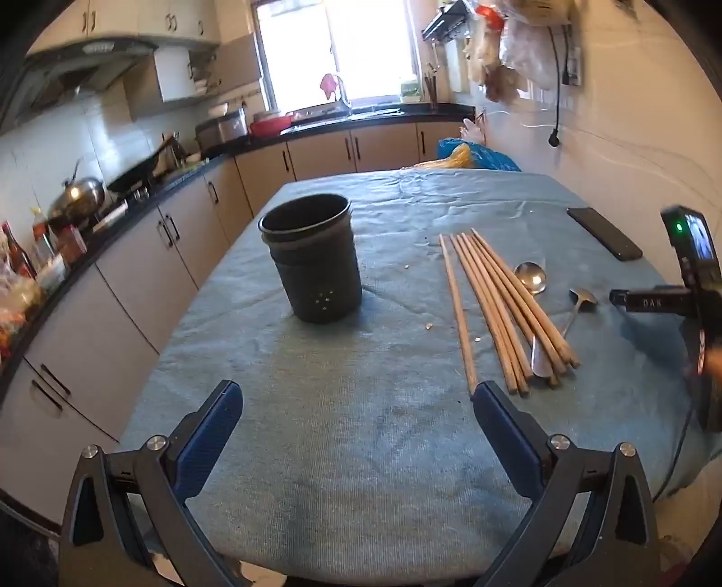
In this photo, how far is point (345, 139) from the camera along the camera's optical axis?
1.373 metres

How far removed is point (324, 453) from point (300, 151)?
164.6 cm

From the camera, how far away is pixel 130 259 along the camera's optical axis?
2.299 feet

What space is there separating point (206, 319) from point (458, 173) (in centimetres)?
47.7

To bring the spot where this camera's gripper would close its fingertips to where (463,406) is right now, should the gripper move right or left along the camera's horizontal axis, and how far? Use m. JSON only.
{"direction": "right", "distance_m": 0.071}

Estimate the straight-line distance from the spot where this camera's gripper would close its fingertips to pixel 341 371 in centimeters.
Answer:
7.9

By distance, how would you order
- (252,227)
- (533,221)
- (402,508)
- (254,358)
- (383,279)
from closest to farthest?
(402,508) → (254,358) → (383,279) → (533,221) → (252,227)

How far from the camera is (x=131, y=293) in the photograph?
70.7 centimetres

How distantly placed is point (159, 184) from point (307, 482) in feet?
4.338

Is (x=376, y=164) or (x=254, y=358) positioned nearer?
(x=254, y=358)

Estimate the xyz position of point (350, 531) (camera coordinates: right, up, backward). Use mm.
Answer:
(-5, -131, -118)

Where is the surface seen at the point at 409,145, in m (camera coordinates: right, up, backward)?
(0.288, 0.882, -1.365)

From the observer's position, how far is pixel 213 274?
1.123 feet

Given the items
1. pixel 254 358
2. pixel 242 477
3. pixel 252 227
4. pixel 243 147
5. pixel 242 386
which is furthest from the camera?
pixel 243 147

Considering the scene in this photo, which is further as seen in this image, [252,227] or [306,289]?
[252,227]

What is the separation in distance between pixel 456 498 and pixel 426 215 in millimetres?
328

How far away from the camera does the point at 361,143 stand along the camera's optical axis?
1.384 m

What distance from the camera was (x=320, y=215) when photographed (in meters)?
0.244

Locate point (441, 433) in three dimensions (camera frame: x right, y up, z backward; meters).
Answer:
(0.053, -0.083, -0.157)

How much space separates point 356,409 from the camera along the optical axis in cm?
18.1

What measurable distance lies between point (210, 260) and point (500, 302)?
1275mm

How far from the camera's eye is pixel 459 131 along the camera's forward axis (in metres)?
1.258

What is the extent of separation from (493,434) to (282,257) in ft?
0.615

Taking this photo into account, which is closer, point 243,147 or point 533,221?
point 533,221

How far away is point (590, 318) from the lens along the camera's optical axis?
190 millimetres

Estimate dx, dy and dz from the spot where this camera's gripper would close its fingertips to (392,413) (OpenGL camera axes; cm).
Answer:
(2.3, -4.0, -4.4)

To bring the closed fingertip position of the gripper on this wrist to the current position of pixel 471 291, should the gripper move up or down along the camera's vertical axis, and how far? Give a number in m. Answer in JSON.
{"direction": "up", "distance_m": 0.045}
